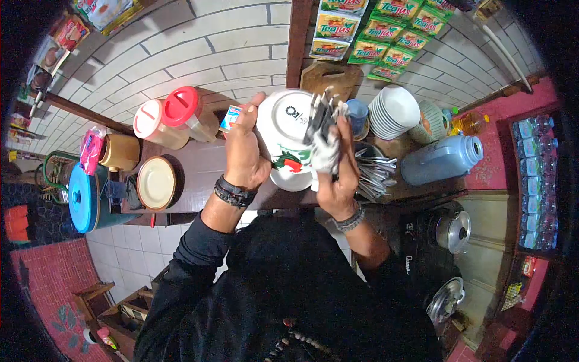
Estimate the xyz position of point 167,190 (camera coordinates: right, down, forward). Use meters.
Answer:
(-0.459, 0.007, 0.600)

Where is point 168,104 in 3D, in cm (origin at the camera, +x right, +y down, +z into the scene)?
(-34.5, -24.3, 41.2)

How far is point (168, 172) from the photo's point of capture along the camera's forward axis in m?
0.601

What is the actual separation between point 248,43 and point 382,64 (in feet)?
0.996

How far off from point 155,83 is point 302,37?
1.364 ft

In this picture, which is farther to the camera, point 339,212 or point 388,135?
point 388,135

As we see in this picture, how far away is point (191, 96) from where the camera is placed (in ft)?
1.358

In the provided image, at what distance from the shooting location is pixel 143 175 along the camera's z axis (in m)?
0.584

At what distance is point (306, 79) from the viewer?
0.423 m

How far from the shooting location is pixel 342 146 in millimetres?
268

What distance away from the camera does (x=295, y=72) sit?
41.7 cm

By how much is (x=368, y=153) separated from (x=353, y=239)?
13.75 inches

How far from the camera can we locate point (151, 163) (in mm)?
590

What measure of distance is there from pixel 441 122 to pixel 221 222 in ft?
2.952

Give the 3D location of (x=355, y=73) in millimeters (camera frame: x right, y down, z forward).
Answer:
(187, -318, 416)

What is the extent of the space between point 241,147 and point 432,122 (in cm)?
83.3

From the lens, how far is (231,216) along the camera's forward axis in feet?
0.962

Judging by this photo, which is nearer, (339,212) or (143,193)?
(339,212)

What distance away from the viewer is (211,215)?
278mm

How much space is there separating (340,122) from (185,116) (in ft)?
1.353
